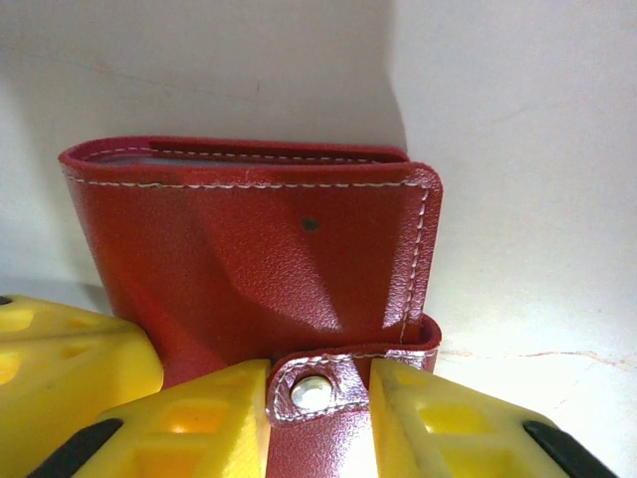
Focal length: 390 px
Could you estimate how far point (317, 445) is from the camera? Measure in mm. 98 millimetres
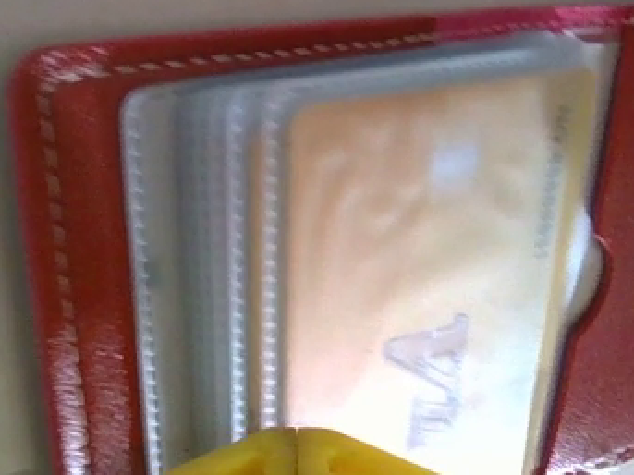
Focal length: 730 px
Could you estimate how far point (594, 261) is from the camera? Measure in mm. 140 millimetres
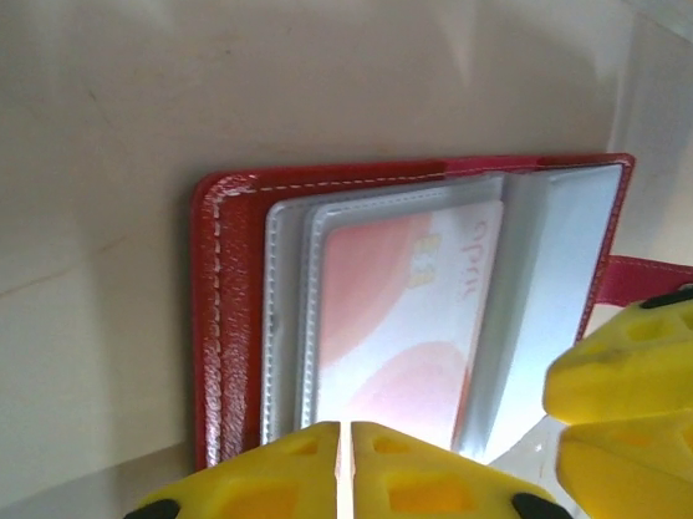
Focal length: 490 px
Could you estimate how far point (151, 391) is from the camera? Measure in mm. 83 millimetres
